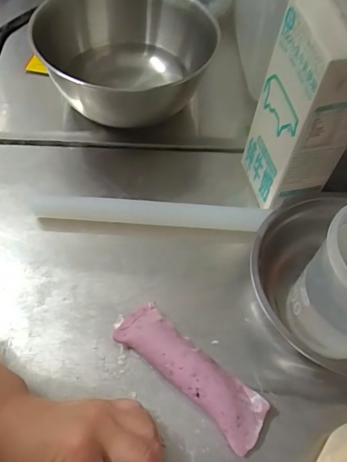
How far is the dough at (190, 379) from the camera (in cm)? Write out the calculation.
Edge pixels: (127, 315), (258, 438)
True size ≈ 16.1 cm
Size in pixels = sqrt((258 - 127)^2 + (438 - 315)^2) = 180 px
Focal length ≈ 400 px
Distance from the camera = focal length * true size / size in pixels = 400 * 16.1 / 180 = 35.8 cm
